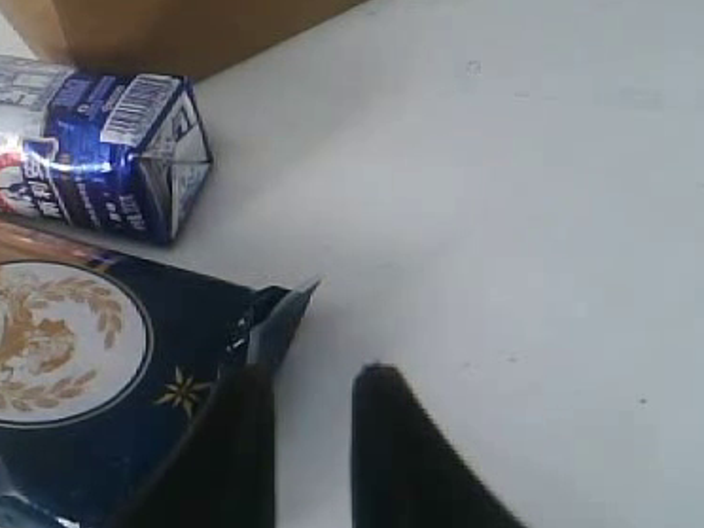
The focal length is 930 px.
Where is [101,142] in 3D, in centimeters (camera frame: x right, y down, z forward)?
(-7.8, -3.7, 28.3)

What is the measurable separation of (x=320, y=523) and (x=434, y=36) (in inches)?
8.52

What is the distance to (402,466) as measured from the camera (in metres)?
0.092

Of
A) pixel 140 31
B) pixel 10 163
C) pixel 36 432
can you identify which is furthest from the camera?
pixel 140 31

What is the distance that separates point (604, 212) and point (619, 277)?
0.091ft

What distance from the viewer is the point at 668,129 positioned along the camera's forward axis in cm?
33.3

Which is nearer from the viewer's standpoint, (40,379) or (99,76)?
(40,379)

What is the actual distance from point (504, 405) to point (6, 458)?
0.133m

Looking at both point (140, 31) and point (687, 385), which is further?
point (140, 31)

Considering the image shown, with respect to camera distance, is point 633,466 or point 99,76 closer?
point 633,466

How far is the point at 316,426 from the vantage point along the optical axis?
0.266m

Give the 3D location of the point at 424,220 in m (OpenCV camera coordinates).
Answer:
(0.024, -0.015, 0.315)

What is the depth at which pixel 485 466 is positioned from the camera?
0.833 ft

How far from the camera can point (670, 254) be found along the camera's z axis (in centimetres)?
29.5

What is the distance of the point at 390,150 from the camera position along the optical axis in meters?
0.340

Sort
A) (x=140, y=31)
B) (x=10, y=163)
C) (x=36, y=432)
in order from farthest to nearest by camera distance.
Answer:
(x=140, y=31) → (x=10, y=163) → (x=36, y=432)

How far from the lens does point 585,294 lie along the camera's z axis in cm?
28.8

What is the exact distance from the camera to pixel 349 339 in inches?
11.21

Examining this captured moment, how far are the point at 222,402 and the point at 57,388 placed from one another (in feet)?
0.525

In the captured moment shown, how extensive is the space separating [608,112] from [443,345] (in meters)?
0.120

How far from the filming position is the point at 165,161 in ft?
0.963

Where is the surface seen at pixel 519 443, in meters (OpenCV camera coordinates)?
(0.044, 0.048, 0.258)
